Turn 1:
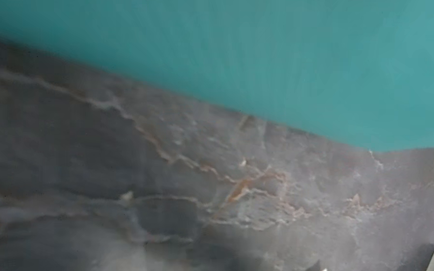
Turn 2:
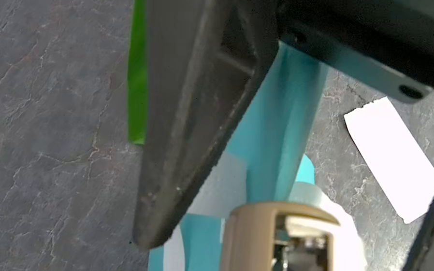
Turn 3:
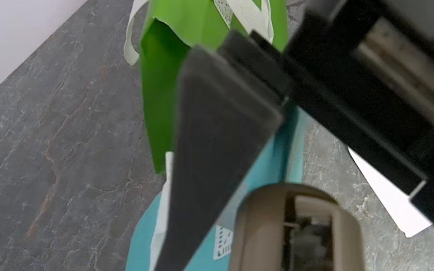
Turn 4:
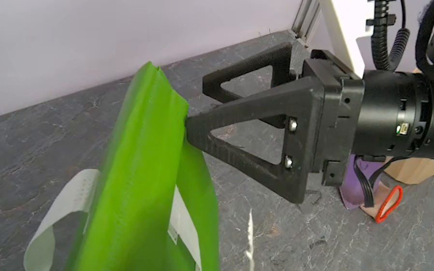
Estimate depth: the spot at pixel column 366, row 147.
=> 19.1 centimetres.
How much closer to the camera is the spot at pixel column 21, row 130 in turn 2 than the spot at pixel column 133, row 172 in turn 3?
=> 6.3 centimetres.
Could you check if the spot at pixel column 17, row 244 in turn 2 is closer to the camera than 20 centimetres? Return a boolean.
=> False
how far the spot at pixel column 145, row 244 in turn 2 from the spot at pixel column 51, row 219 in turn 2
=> 28.7 centimetres.
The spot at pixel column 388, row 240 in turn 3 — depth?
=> 34.4 centimetres.
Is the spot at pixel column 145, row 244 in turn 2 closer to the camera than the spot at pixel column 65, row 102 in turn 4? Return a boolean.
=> True
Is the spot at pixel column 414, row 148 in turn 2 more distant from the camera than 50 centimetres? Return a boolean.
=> False
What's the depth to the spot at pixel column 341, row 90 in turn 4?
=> 16.6 centimetres.
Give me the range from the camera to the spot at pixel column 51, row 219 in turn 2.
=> 32.1 centimetres.
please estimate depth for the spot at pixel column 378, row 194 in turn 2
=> 34.1 centimetres.
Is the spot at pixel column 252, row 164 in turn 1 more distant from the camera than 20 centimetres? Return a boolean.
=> False
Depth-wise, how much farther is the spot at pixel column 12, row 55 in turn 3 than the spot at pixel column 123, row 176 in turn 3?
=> 10.1 centimetres.
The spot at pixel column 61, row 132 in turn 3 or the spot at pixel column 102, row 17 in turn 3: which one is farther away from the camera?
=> The spot at pixel column 102, row 17 in turn 3.
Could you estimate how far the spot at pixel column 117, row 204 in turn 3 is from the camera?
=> 40.3 centimetres.
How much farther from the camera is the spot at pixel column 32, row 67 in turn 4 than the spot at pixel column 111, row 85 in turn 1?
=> 36.8 centimetres.
